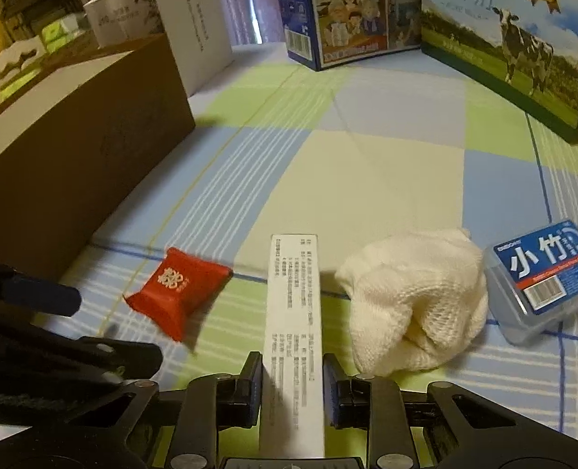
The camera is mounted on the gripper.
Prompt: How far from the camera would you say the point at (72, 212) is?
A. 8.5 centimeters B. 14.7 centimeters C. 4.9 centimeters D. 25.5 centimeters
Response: D

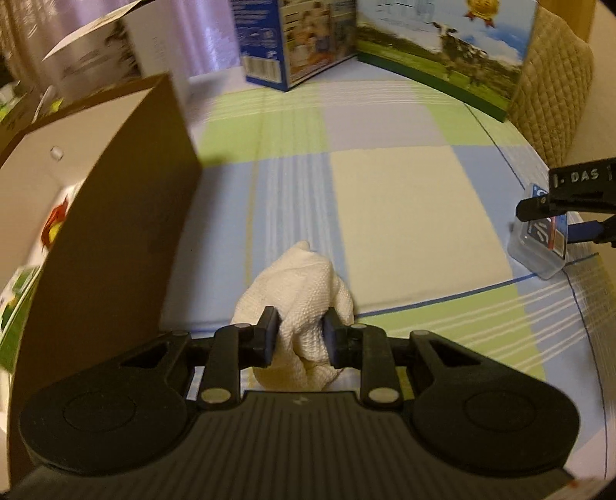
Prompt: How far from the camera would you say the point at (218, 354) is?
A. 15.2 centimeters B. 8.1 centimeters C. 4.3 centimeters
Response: B

